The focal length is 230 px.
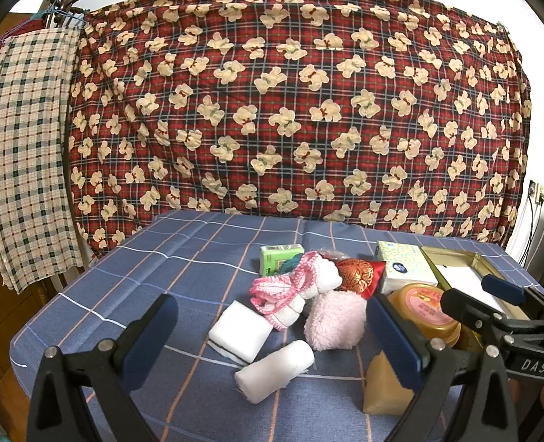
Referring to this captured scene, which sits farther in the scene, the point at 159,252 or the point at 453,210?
the point at 453,210

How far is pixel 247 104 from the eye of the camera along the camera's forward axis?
506mm

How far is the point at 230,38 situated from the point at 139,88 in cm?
29.5

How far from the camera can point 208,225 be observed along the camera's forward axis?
549mm

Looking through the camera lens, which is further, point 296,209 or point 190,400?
point 296,209

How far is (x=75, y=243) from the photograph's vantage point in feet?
2.084

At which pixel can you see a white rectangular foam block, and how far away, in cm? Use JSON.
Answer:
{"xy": [240, 330], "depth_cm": 21.3}

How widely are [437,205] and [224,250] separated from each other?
622 mm

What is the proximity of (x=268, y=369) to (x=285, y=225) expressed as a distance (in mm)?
414

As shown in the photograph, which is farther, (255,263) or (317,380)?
(255,263)

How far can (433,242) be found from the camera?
54.0cm

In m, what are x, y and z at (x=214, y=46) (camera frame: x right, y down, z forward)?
(-0.152, -0.473, 0.466)

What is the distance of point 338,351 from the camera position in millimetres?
223

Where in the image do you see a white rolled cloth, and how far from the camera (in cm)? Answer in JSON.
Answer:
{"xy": [275, 371], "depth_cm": 17.6}

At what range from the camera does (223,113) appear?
0.517 m

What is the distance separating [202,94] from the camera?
0.502 m

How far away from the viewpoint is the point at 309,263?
23.5 cm

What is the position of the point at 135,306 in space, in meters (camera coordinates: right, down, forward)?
(-0.190, 0.116, 0.260)

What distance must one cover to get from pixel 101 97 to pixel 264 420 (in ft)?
3.073
